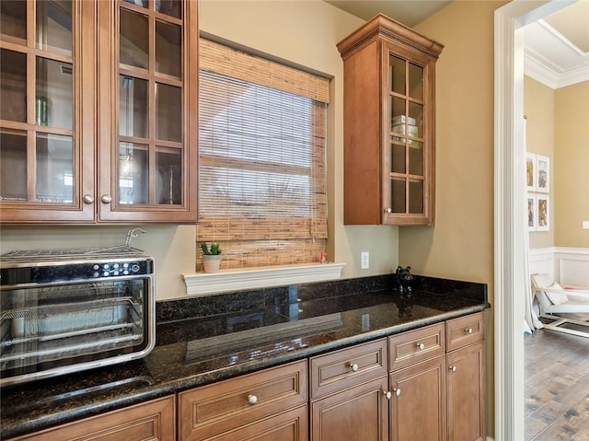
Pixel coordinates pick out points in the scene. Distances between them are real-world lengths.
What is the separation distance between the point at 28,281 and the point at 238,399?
0.75 m

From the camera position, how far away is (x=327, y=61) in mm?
2215

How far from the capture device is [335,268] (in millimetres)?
2195

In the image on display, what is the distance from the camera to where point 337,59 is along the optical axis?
2.26 meters

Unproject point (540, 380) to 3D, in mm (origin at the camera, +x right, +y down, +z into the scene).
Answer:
(2141, 1393, 2834)

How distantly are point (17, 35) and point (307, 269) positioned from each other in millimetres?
1681

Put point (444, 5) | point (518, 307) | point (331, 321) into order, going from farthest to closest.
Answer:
point (444, 5), point (518, 307), point (331, 321)

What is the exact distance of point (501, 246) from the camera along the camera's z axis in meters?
1.92

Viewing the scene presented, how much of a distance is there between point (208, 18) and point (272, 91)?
528 millimetres

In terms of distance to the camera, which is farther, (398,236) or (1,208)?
(398,236)

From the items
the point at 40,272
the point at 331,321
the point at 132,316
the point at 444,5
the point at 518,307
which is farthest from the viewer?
the point at 444,5

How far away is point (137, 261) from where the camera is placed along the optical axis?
107 cm

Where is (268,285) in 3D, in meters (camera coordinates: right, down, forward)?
(-0.15, 0.39, 1.92)

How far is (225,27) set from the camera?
1.80 m

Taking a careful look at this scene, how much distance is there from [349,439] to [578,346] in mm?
3594

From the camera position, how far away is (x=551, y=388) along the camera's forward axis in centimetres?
270

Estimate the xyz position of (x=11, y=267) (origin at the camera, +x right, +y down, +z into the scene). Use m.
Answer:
(-0.77, 0.13, 0.89)

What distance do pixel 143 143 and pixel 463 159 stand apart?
1905mm

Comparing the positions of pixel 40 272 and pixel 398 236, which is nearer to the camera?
pixel 40 272

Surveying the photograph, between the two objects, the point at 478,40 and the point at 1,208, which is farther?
the point at 478,40

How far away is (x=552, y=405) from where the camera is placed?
2463 mm

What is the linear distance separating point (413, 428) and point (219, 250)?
1.34 metres

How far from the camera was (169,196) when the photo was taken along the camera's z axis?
1.33 m
